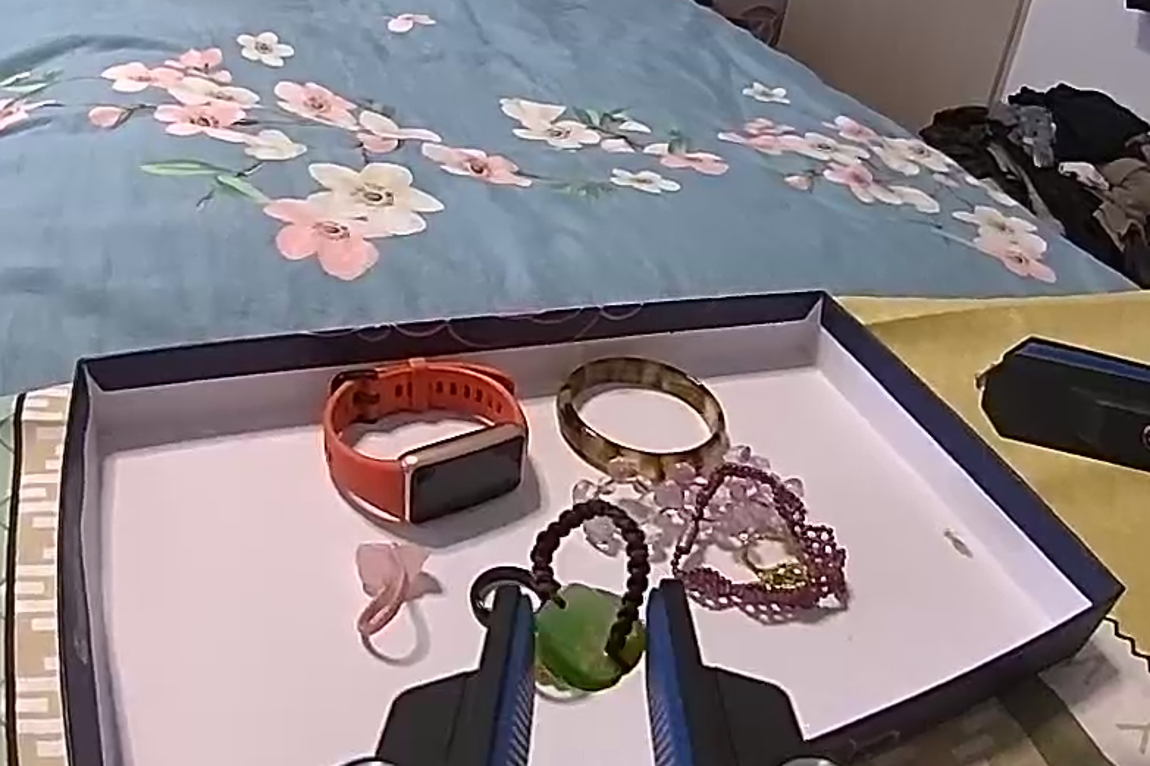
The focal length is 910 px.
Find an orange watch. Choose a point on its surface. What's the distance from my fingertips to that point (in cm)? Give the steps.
Where the fingertips would meet: pixel (583, 616), depth: about 13.1 cm
Orange watch: pixel (423, 484), depth: about 26.1 cm
Ahead = object depth - fingertip depth = 26.1 - 13.1 = 13.0 cm
Right of the fingertips: about -4.7 cm
Down from the fingertips: about -0.4 cm
Total distance = sqrt(ahead^2 + right^2 + down^2) = sqrt(13.0^2 + (-4.7)^2 + (-0.4)^2) = 13.8 cm
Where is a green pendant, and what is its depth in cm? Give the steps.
Pixel: (570, 630)
Opposite edges: (549, 604), (622, 676)
Span in pixels = sqrt((622 - 549)^2 + (676 - 604)^2) = 103 px
Actual span: about 1.5 cm
Depth = focal length * actual span / span in pixels = 910 * 1.5 / 103 = 13.3 cm
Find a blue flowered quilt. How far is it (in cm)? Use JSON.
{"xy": [113, 107], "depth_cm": 58.6}
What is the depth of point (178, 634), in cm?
22.0
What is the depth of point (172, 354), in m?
0.275
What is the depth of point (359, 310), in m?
0.491
